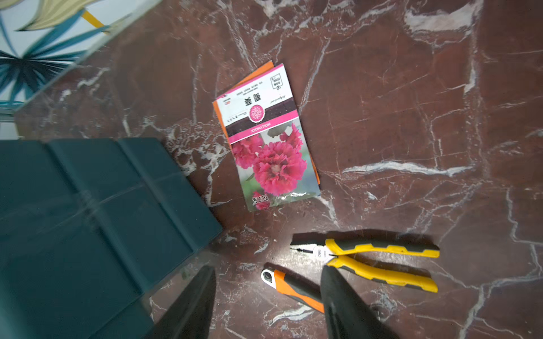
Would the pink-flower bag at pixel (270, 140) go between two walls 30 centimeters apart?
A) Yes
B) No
A)
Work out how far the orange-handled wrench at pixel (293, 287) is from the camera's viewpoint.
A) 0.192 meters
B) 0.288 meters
B)
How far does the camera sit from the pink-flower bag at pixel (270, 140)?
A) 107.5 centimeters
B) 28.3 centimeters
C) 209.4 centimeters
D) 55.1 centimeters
B)
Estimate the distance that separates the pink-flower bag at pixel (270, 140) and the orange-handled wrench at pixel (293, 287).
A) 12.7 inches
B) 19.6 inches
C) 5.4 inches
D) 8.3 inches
D)
